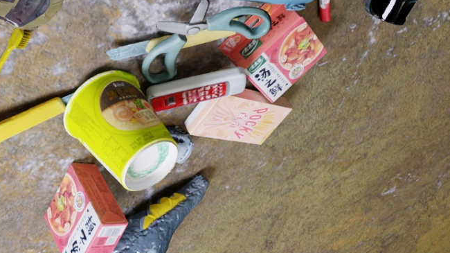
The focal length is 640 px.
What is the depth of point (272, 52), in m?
0.88
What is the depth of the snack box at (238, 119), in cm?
95.4
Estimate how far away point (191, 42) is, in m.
0.81
